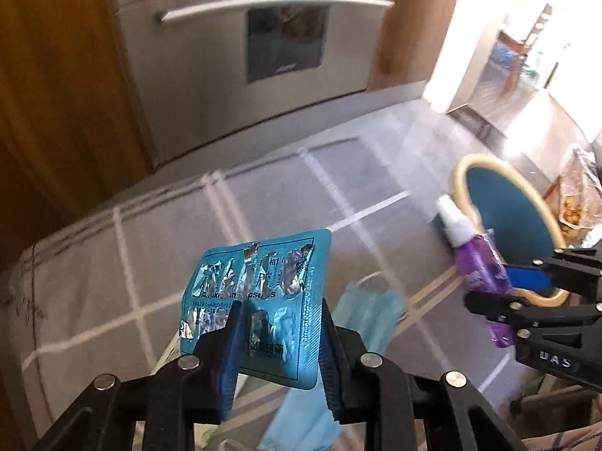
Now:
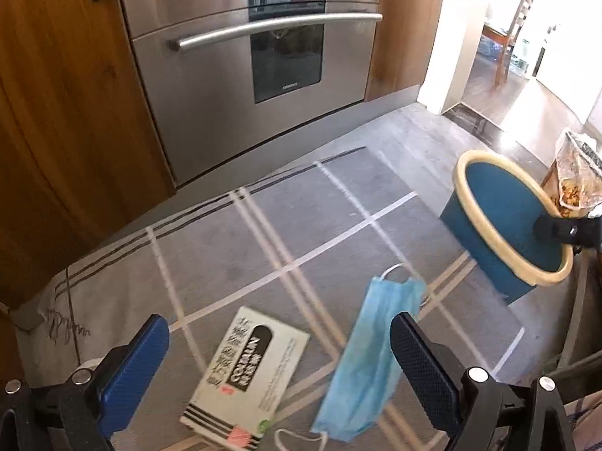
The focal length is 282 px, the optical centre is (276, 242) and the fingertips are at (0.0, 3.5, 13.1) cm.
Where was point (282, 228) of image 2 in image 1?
[254, 218]
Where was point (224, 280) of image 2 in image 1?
[185, 271]
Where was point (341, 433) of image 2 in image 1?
out of view
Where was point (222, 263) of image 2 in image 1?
[184, 253]
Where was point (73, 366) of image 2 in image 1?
[30, 350]
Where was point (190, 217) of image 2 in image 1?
[159, 200]
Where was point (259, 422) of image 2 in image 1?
[204, 430]
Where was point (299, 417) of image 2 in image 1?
[247, 430]
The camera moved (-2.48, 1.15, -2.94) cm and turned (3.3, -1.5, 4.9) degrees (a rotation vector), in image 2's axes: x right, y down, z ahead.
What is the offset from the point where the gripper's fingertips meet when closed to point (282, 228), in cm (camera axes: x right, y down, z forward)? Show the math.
In image 1: (254, 218)
Lens distortion: small
With the camera's turn undone = (254, 218) rotated by (-3.3, 1.5, -4.9) degrees = (260, 236)
Disparity in x = 260 - 282 = -22 px
Pixels from centre = 260 - 276 = -16 px
Depth = (focal length × move right - pixels from centre × move ahead) / disparity = (282 × (-2.48) - (-16) × (-2.94)) / (-22) = (-699.36 - 47.04) / (-22) = -746.4 / (-22) = 33.9 cm
Right of the camera = (x - centre x) × depth / focal length = (282 - 276) × 33.9 / 282 = 0.7 cm
Down from the camera = (y - centre y) × depth / focal length = (228 - 242) × 33.9 / 282 = -1.7 cm
From the fingertips = (right, down, depth) - fingertips = (0.7, -1.7, 33.9) - (0.0, 3.5, 13.1) = (0.7, -5.2, 20.8) cm
Between the fingers? no
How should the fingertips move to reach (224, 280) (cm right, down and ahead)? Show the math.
In image 1: (185, 271)
Lens distortion: too large to triangulate
Estimated depth ≈ 29.6 cm
Right of the camera ≈ -5.6 cm
Down from the camera ≈ 4.1 cm
From the fingertips = (right, down, depth) - fingertips = (-5.6, 4.1, 29.6) - (0.0, 3.5, 13.1) = (-5.6, 0.6, 16.5) cm
Between the fingers? no
